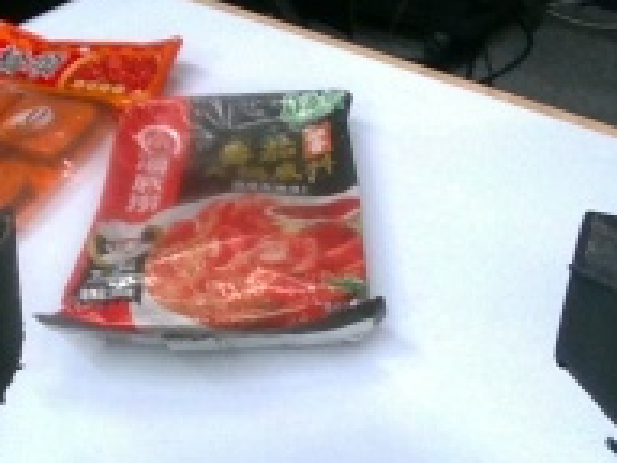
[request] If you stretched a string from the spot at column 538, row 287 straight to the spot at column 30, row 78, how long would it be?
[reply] 38.6 cm
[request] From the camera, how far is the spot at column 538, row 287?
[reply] 35.4 cm
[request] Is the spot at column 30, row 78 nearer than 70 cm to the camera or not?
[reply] yep
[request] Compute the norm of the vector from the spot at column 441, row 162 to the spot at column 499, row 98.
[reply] 8.7 cm
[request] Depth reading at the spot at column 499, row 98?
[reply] 48.7 cm
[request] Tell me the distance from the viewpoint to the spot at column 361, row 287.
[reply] 31.7 cm
